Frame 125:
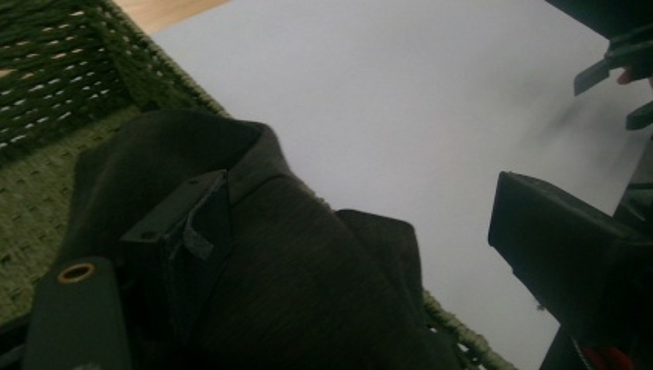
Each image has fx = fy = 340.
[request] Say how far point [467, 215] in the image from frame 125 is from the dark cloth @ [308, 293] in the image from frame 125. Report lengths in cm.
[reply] Around 28 cm, point to point.
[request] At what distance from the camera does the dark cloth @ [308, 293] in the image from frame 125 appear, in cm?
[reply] Estimated at 10 cm.
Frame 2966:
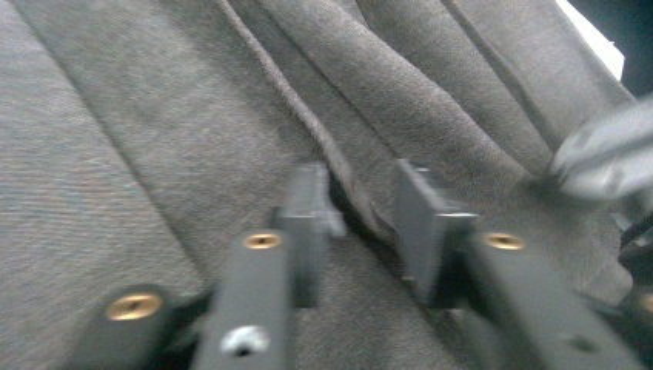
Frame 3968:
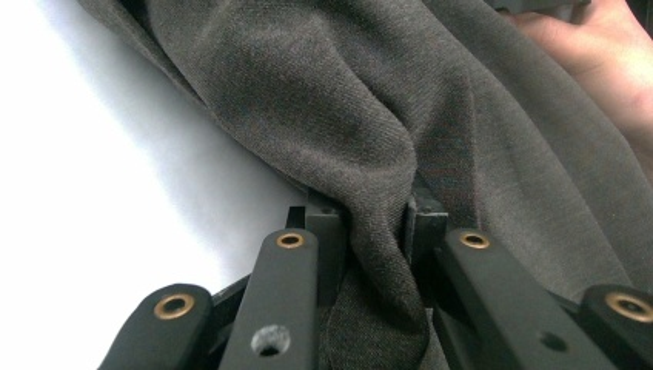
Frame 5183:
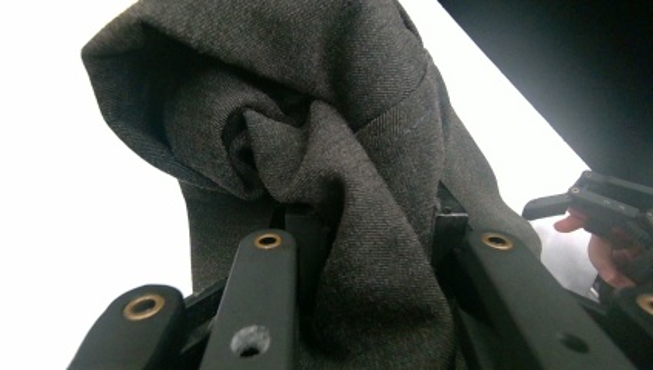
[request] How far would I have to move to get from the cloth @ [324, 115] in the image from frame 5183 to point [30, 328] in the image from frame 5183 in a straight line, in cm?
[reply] Close to 24 cm.
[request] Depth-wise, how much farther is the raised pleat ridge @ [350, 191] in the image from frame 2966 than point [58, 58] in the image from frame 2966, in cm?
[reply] Something like 4 cm.
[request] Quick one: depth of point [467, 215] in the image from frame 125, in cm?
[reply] Close to 34 cm.
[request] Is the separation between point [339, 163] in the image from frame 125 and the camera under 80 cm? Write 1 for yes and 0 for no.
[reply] 1
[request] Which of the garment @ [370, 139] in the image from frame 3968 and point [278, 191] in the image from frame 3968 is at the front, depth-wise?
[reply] The garment @ [370, 139] in the image from frame 3968 is closer to the camera.
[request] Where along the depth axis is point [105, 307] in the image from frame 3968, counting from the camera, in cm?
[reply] Close to 11 cm.
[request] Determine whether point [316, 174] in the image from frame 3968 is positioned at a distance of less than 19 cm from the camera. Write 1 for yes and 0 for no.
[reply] 1
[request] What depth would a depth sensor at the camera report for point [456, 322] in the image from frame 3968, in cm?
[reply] About 7 cm.
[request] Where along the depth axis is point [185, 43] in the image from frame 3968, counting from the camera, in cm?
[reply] Close to 10 cm.
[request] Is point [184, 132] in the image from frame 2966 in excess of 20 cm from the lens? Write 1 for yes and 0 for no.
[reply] 0
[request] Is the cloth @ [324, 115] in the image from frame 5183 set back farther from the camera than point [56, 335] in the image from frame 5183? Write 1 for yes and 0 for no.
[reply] 0
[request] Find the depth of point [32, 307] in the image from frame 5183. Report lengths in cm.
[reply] The camera is 20 cm from point [32, 307] in the image from frame 5183.
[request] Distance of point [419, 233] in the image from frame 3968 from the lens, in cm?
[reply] The camera is 8 cm from point [419, 233] in the image from frame 3968.
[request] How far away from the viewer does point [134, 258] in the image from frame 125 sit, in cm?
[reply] That's 6 cm.
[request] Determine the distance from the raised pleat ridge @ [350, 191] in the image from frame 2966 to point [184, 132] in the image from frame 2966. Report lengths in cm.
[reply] About 6 cm apart.
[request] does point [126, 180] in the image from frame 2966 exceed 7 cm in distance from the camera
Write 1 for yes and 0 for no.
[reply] 1
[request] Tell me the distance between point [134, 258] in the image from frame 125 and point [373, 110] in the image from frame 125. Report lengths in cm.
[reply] I get 34 cm.
